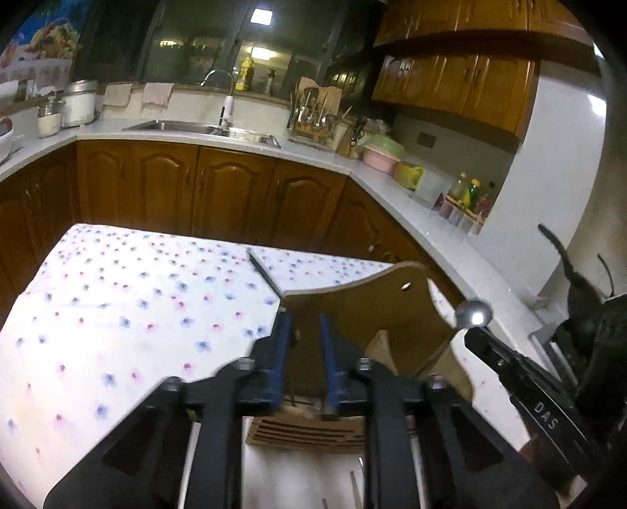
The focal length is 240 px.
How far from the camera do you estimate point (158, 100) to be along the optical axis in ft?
3.553

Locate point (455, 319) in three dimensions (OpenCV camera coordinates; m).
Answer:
(0.126, 0.051, 0.166)

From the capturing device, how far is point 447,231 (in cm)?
75.8

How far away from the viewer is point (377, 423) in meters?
0.052

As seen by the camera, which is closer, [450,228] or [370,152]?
[450,228]

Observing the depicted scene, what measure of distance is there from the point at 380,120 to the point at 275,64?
86.9cm

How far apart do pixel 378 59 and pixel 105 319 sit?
2.112 meters

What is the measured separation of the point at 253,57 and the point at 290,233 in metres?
1.259

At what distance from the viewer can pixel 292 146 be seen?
1.217 meters

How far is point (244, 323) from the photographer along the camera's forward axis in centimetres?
28.8

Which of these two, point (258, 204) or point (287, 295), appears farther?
point (258, 204)

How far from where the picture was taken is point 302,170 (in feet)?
3.508

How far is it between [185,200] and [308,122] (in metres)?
0.799

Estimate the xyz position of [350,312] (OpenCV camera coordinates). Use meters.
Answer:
(0.031, 0.035, 0.152)

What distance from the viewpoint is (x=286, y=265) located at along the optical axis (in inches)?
16.26

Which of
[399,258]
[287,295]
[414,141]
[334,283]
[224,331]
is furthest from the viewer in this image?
[414,141]

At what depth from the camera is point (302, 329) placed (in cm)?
15.7

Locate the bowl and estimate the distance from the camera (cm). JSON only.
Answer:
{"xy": [474, 313], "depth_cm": 15.5}

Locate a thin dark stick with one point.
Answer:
(265,274)
